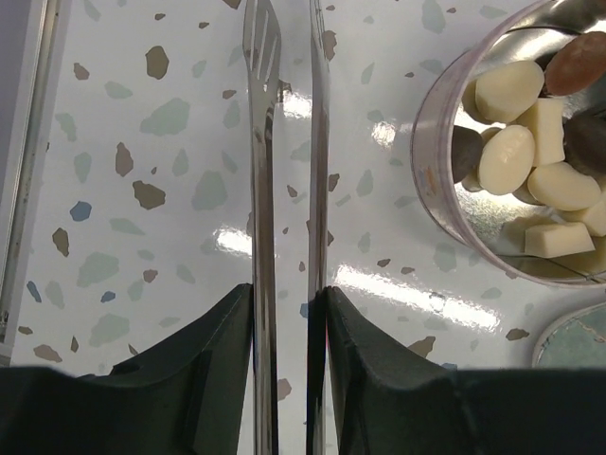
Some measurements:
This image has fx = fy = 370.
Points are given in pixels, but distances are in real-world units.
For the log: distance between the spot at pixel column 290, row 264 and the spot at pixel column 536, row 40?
194 millimetres
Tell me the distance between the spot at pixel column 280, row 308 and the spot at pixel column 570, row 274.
170 millimetres
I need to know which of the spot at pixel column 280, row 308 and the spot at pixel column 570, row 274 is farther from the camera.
the spot at pixel column 280, row 308
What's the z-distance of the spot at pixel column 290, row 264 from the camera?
244 millimetres
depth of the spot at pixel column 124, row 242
245 millimetres
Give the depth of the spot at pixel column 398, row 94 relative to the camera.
222 millimetres
